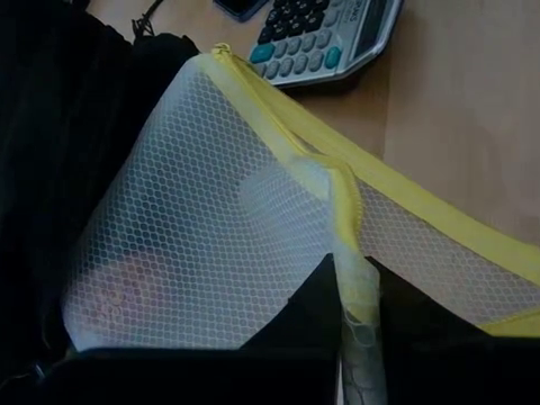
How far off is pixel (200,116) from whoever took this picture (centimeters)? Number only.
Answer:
20.0
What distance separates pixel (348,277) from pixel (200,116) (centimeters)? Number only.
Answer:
14.2
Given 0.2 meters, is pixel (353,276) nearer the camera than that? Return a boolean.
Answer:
True
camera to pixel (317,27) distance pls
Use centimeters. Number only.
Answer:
27.6
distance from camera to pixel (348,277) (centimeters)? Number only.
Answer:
8.6
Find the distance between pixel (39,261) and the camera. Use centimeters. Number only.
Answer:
18.9
